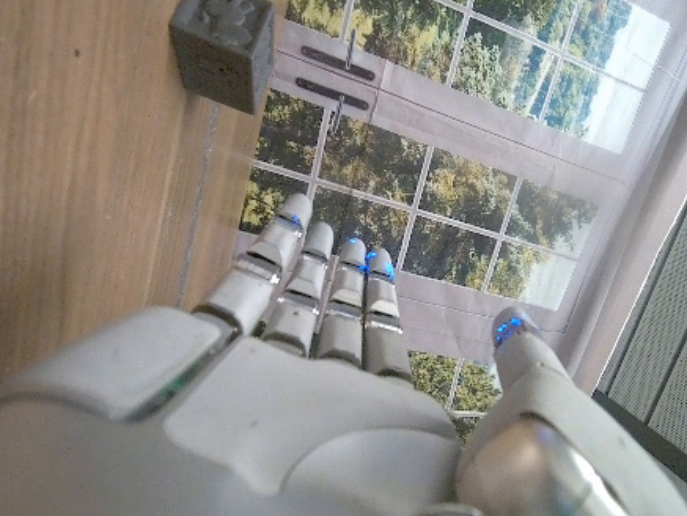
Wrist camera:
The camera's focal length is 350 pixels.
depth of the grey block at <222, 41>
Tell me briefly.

In camera coordinates, the grey block at <222, 41> has a depth of 0.258 m.

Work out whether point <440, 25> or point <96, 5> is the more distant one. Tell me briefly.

Between point <440, 25> and point <96, 5>, the one lying at greater depth is point <440, 25>.

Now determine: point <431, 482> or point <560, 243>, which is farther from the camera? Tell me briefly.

Out of point <431, 482> and point <560, 243>, the one further from the camera is point <560, 243>.

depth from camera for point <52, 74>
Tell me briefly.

The estimated depth of point <52, 74> from the camera is 0.169 m.

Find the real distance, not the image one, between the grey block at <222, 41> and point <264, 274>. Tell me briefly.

From the grey block at <222, 41> to point <264, 274> it is 0.208 m.

